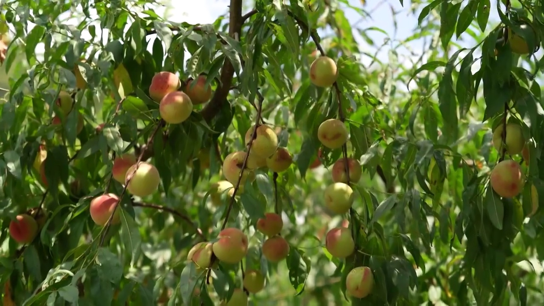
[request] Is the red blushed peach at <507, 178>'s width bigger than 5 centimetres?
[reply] yes
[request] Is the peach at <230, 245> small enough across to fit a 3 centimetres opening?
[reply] no
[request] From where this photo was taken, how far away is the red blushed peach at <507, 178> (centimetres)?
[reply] about 156.3 centimetres
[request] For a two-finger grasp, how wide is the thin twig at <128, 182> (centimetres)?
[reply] about 0.4 centimetres
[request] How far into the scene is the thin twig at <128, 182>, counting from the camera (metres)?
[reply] about 1.624 metres
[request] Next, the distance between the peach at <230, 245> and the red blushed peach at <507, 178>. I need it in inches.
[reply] about 18.4 inches
